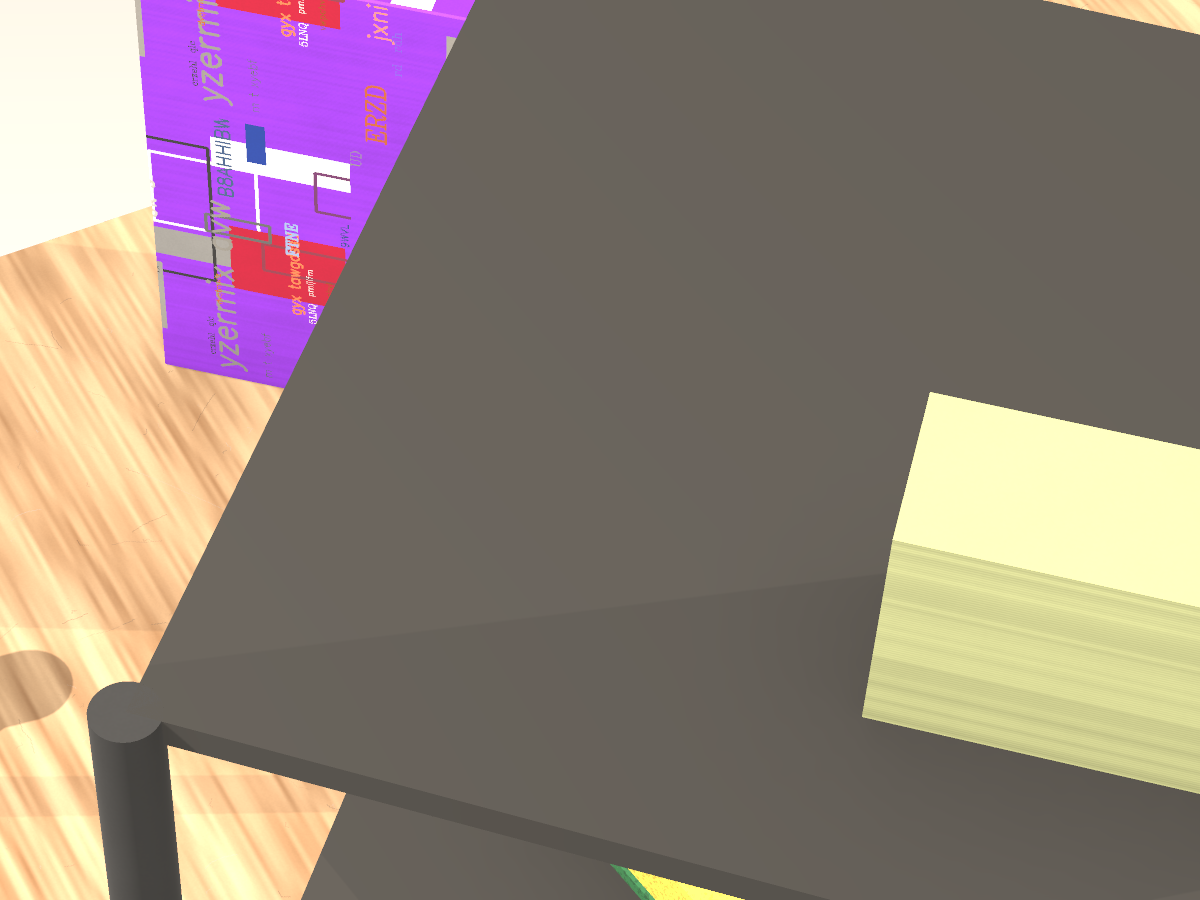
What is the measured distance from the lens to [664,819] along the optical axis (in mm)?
648

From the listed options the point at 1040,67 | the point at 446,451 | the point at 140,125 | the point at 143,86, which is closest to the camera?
the point at 446,451

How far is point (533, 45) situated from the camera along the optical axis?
2.633ft

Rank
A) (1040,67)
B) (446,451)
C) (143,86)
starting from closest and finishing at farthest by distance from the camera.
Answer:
(446,451)
(1040,67)
(143,86)

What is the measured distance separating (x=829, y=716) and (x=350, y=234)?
0.565 meters

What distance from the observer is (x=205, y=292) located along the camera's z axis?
1.240 meters

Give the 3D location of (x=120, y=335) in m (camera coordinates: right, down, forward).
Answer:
(-0.192, -0.046, 1.287)

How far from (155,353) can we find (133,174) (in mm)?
1373

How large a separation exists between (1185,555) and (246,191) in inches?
24.81

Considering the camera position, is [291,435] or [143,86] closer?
[291,435]

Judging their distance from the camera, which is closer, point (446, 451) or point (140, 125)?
point (446, 451)

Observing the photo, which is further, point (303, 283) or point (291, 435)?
point (303, 283)

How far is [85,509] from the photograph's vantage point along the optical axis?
1.226m

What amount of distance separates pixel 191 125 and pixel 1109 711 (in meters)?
0.611

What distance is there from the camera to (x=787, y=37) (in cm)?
80.9

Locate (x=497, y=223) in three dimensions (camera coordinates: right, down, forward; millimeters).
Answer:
(-24, -54, 760)

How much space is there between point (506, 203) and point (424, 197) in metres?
0.020

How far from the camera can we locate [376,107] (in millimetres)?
1147

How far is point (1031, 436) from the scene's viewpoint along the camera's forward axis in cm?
64.4

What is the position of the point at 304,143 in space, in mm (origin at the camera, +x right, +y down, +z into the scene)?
(-107, -111, 1169)

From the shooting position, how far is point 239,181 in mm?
1191

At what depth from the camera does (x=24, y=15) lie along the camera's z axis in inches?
108.28

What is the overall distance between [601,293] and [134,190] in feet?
6.281
